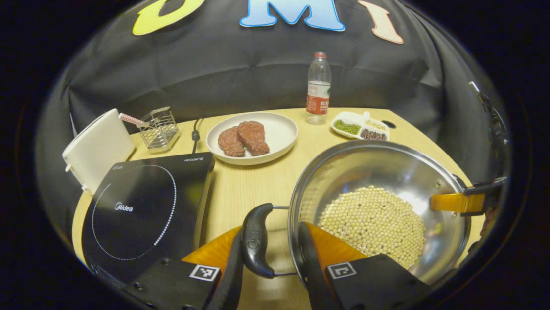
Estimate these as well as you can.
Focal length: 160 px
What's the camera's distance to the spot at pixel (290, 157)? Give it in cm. roughly 31.8 centimetres
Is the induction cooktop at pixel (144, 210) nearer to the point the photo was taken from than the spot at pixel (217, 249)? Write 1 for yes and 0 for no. 0
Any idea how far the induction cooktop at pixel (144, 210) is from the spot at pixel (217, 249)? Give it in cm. roughly 14.4 centimetres
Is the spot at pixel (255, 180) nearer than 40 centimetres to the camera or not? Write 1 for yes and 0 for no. 1
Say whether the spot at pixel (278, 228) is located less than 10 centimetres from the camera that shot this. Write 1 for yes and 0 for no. 0
